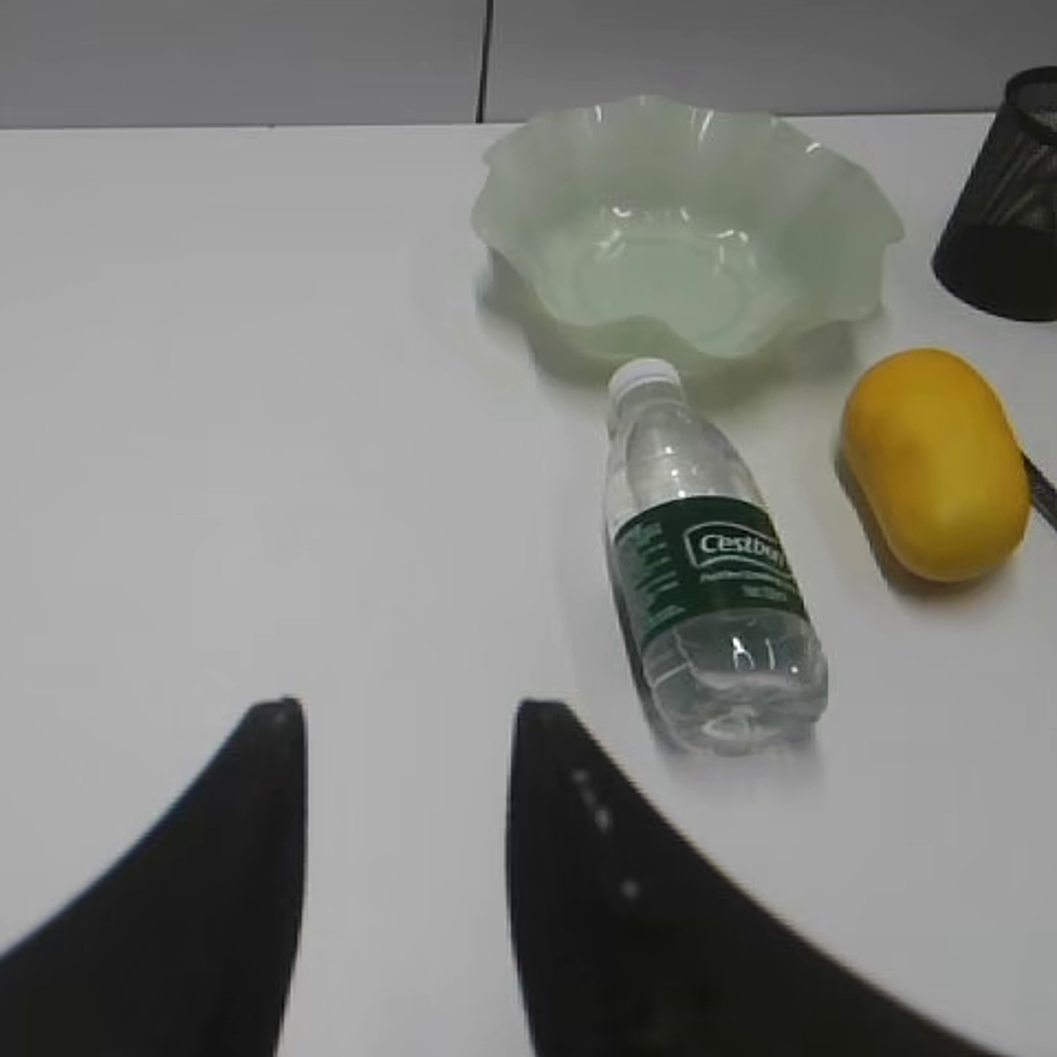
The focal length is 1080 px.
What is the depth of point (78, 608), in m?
0.43
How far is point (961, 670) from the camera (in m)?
0.42
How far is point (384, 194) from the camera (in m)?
0.65
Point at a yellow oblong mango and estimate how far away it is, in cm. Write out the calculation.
Pixel: (932, 463)
Endpoints: (886, 358), (990, 567)
Apparent size = sqrt((990 - 886)**2 + (567 - 358)**2) = 233 px
True size ~ 10.0 cm
Depth = focal length * true size / apparent size = 1080 * 10.0 / 233 = 46.4 cm
